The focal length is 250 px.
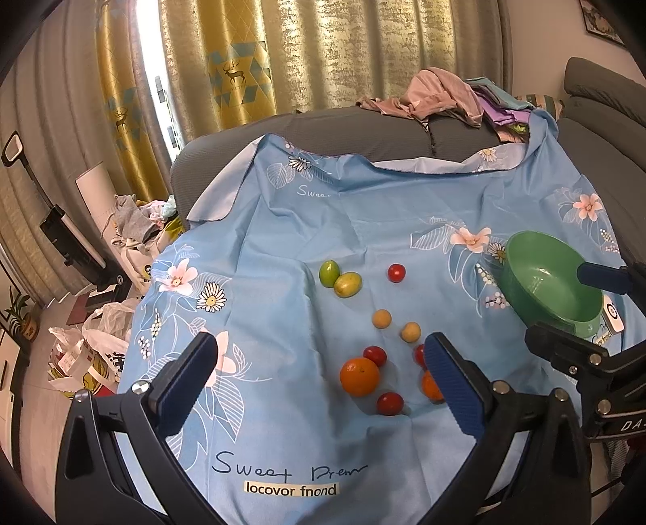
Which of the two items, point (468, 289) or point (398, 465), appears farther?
point (468, 289)

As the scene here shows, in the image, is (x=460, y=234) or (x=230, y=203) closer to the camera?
(x=460, y=234)

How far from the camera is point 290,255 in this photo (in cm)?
45.1

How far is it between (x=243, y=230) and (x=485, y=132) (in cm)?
79.7

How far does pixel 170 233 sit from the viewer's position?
61.5cm

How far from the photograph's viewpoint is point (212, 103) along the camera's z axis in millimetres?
811

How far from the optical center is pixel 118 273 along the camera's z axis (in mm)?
994

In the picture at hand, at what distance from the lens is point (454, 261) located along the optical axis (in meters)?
0.38

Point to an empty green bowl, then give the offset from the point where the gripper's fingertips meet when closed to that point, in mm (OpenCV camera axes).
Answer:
[537,250], offset (391, -59, 197)

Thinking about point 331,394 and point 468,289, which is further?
point 468,289

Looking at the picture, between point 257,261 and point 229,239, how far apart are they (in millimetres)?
109

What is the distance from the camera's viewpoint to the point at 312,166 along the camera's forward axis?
584 millimetres

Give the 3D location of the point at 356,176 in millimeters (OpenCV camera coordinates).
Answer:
(83, -225, 607)

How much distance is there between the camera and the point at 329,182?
24.29 inches

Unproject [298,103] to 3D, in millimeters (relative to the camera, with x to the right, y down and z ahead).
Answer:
(-104, -664, 873)

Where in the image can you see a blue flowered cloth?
[282, 250]

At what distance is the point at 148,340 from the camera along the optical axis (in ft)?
1.08

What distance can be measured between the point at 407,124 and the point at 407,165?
13.4 cm

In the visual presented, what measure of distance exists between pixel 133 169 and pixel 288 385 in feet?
3.75
